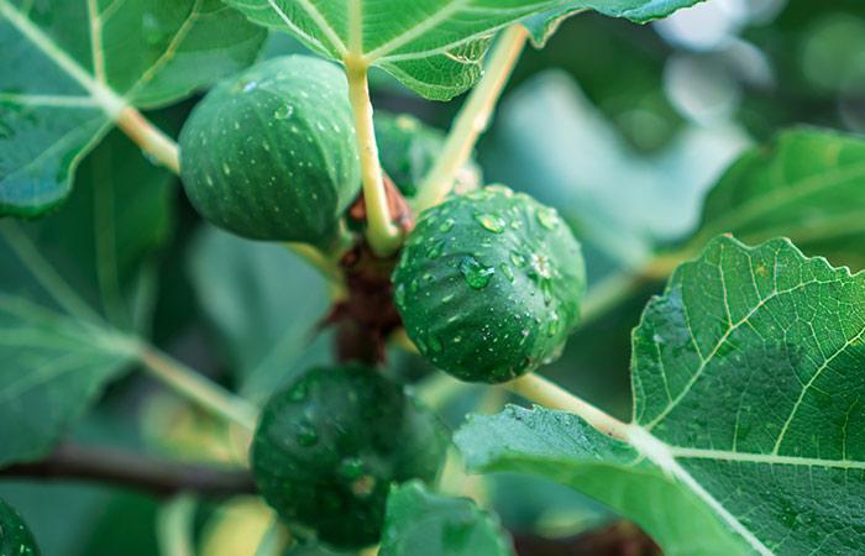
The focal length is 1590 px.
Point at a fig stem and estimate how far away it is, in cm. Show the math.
Pixel: (371, 164)
Edges: (351, 56), (386, 256)
Size in the image = sqrt((386 - 351)^2 + (256 - 56)^2) = 203 px
Physical size: about 4.2 cm
Depth = focal length * physical size / size in the image = 1590 * 4.2 / 203 = 32.9 cm
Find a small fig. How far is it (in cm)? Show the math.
Pixel: (344, 451)
Edges: (260, 491), (428, 412)
Size in the image = sqrt((428 - 260)^2 + (491 - 412)^2) = 186 px
Physical size: about 4.1 cm
Depth = focal length * physical size / size in the image = 1590 * 4.1 / 186 = 35.0 cm
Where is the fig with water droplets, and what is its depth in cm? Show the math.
Pixel: (489, 284)
Edges: (457, 376), (522, 195)
Size in the image = sqrt((522 - 457)^2 + (376 - 195)^2) = 192 px
Physical size: about 3.9 cm
Depth = focal length * physical size / size in the image = 1590 * 3.9 / 192 = 32.3 cm
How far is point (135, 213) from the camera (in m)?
0.471
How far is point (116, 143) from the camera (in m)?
0.456
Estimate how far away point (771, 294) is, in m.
0.328
